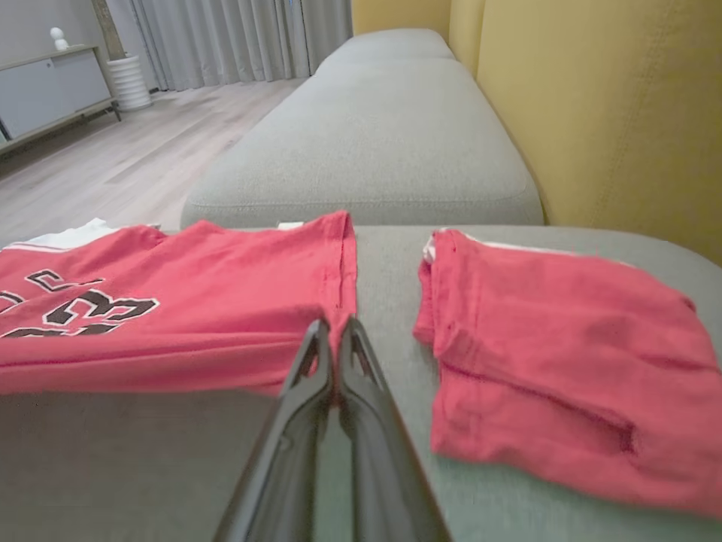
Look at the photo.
[INFO] depth at the point at (489,232): 15.2 inches.
[INFO] the point at (614,19) range from camera: 16.3 inches.
[INFO] camera range gap the point at (13,79) over the point at (364,153): 49.0 inches.
[INFO] shallower of the point at (269,42) and the point at (595,118): The point at (595,118).
